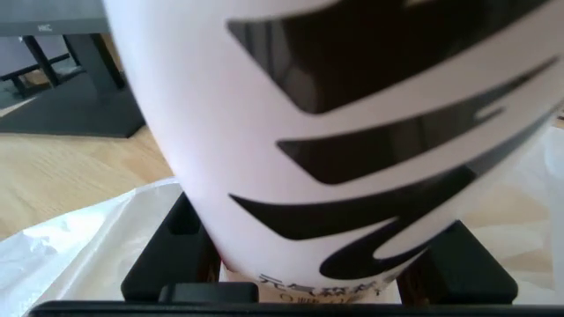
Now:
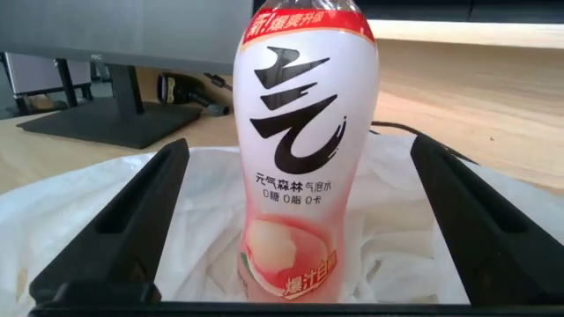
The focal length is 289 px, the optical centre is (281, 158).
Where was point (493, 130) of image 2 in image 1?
out of view
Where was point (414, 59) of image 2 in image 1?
out of view
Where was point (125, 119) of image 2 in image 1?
[105, 100]
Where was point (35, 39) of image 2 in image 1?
out of view
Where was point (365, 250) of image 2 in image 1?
hidden
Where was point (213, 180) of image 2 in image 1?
hidden
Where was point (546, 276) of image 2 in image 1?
on the gripper
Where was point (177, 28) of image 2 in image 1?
out of view
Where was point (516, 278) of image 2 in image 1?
on the gripper
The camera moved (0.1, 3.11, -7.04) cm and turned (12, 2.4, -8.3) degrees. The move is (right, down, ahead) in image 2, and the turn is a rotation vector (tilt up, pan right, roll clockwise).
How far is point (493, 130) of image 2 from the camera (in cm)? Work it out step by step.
Match in image 1: out of view, so can't triangulate
Estimated depth ≈ 36.2 cm
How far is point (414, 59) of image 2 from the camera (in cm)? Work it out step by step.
Match in image 1: out of view, so can't triangulate
Estimated depth ≈ 37.5 cm
